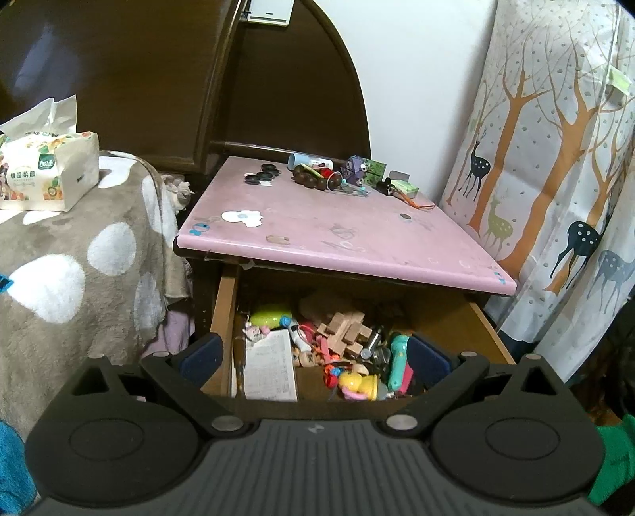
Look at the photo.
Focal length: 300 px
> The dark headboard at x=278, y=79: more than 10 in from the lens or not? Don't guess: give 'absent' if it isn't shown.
yes
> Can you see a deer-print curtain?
yes
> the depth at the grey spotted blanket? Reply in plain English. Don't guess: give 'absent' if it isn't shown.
8 in.
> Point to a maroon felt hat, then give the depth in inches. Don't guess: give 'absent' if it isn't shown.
absent
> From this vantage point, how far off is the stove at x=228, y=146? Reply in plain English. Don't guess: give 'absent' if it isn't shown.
absent
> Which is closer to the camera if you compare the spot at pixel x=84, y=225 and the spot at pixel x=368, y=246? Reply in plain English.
The spot at pixel x=84, y=225, it seems.
